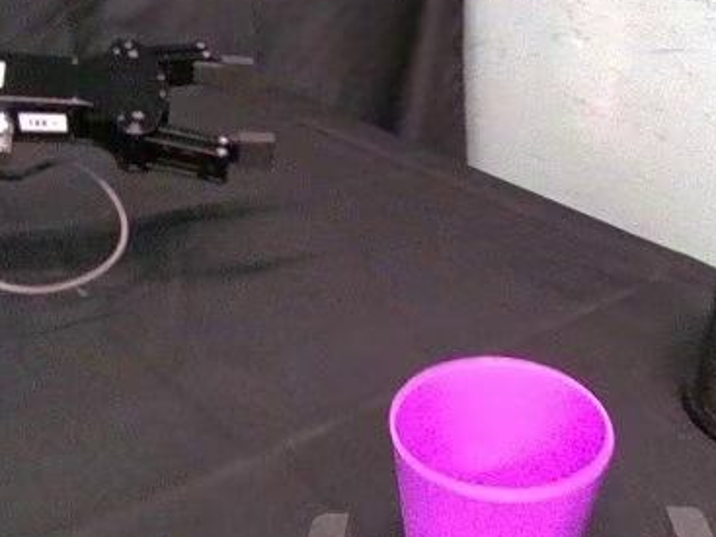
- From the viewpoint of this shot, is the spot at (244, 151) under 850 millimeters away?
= Yes.
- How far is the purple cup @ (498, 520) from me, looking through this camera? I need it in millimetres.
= 186
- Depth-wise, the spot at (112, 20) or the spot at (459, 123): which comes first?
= spot at (112, 20)
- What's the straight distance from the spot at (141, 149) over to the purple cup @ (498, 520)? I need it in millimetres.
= 285
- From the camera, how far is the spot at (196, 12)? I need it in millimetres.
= 867
